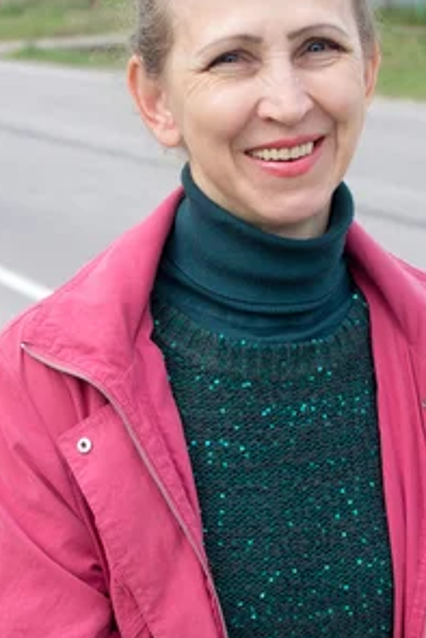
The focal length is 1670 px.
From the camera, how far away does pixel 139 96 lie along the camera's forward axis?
2.30m

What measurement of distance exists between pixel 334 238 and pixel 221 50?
28 cm

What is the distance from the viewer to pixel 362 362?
7.26ft

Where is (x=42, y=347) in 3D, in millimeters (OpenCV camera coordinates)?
(-211, 35, 2065)

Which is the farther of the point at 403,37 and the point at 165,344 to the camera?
the point at 403,37

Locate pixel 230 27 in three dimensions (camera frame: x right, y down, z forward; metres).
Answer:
(0.02, -0.37, 2.11)

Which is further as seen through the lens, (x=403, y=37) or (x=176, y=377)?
(x=403, y=37)

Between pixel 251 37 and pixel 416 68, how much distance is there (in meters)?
22.9

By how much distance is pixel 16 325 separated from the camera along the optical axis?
2.13 metres

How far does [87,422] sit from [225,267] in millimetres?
294

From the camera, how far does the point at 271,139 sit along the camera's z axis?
2135 mm

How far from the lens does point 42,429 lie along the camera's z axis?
2045 millimetres

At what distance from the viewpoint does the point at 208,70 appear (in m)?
2.15

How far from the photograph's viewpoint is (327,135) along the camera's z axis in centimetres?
217

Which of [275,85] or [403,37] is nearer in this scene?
[275,85]

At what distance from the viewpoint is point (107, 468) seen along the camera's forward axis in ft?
6.58

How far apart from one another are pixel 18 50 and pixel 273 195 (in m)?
30.7

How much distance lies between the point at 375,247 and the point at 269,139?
0.27 m

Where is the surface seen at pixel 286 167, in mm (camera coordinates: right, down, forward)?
(94, -193, 2130)

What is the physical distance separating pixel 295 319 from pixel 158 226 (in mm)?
222

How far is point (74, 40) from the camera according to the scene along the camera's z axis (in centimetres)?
3655
